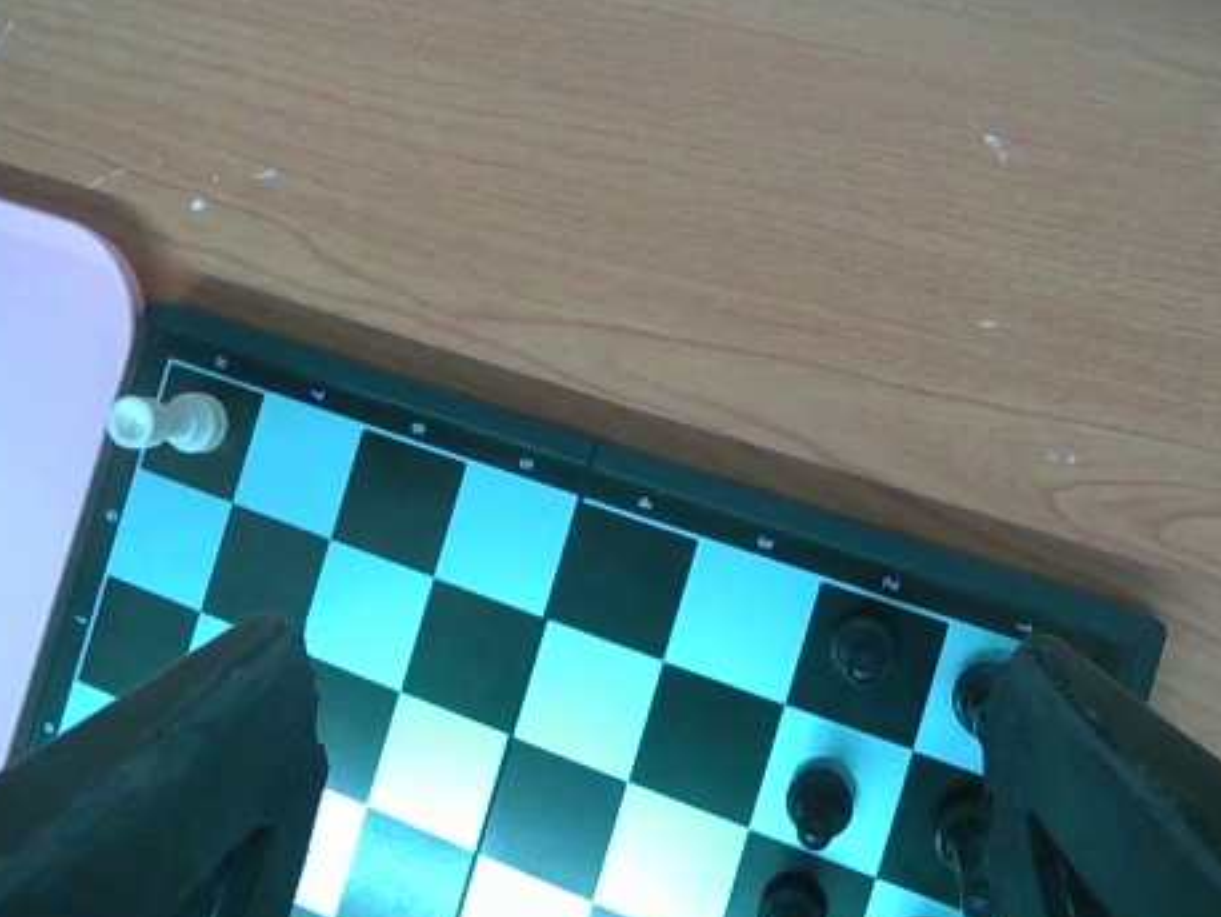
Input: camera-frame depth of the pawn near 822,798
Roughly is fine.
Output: 25 cm.
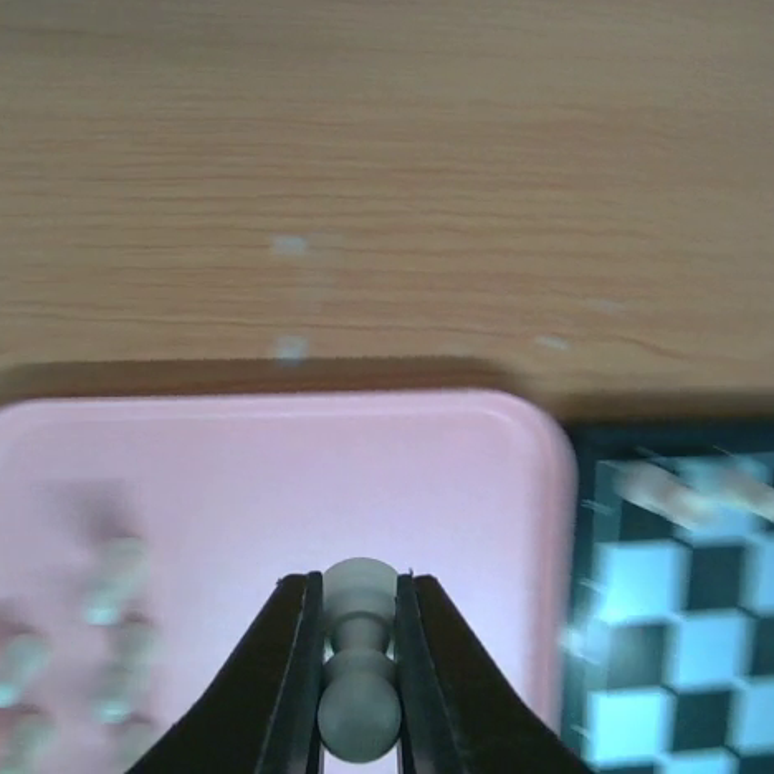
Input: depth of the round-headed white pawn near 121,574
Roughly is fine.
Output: 24 cm.
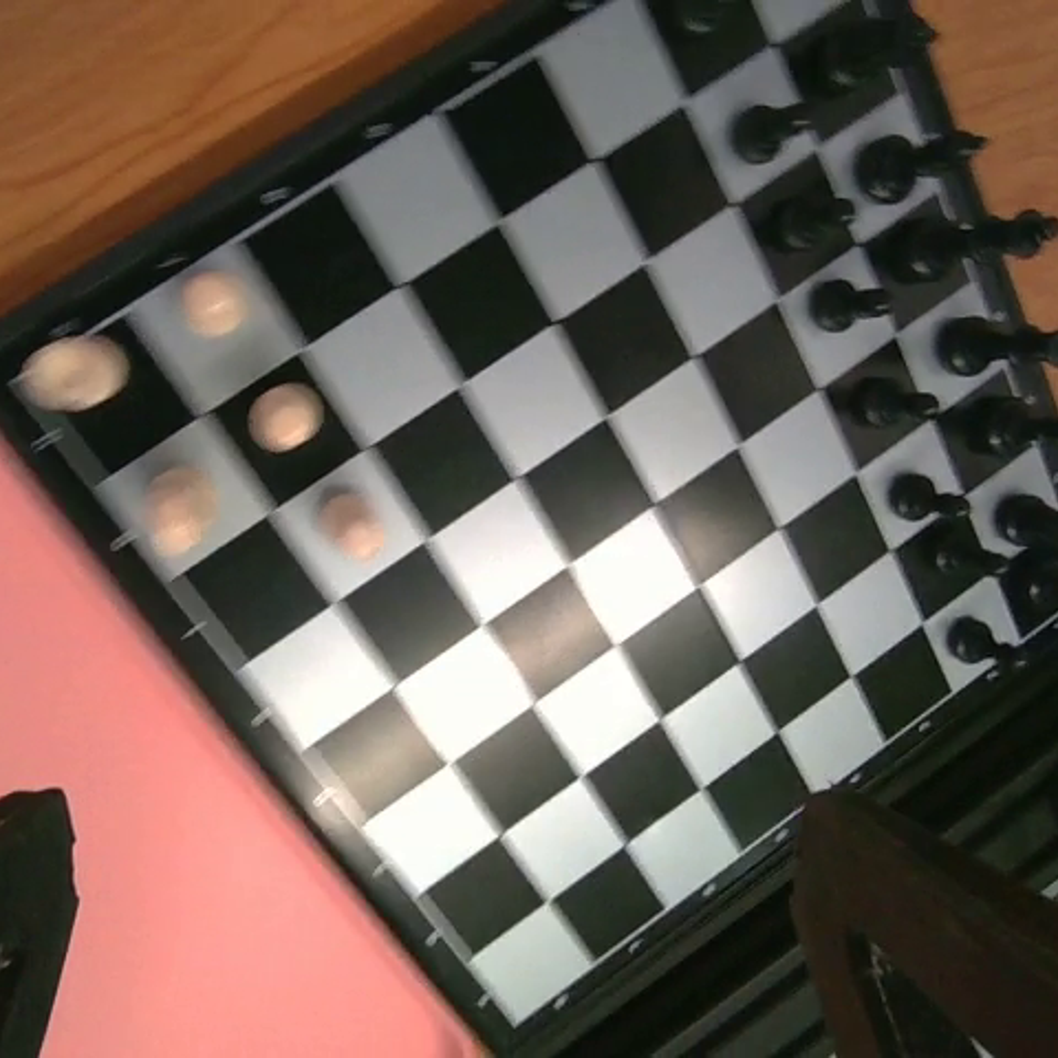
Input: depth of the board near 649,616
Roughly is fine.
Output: 27 cm.
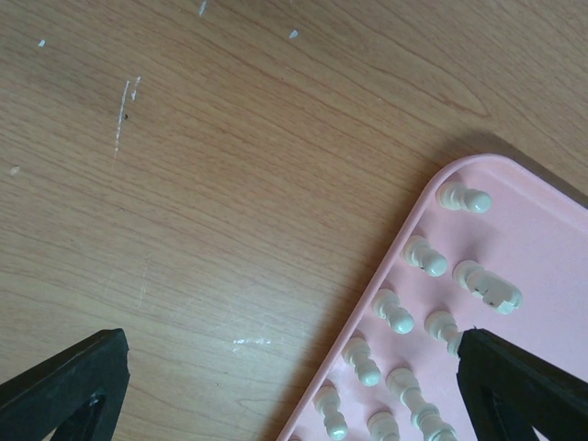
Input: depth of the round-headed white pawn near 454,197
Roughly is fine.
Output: 18 cm.
